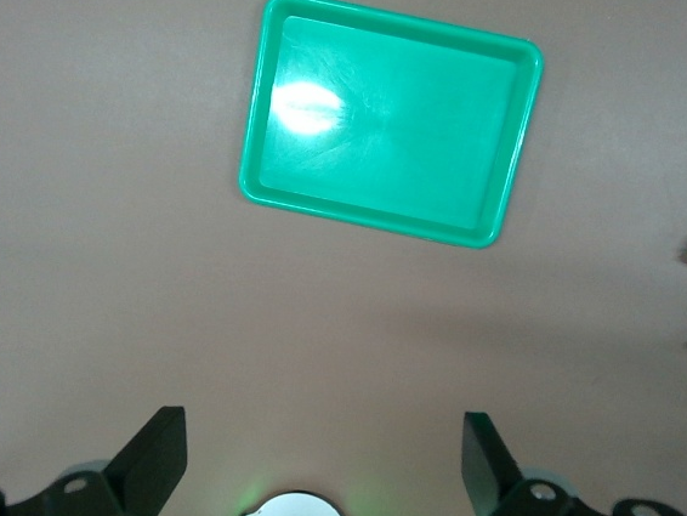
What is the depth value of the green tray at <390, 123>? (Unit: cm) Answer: 59.7
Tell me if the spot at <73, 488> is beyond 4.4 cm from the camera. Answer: yep
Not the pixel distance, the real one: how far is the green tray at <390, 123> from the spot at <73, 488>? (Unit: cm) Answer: 55.4
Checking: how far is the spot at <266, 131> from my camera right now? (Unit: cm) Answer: 60.8
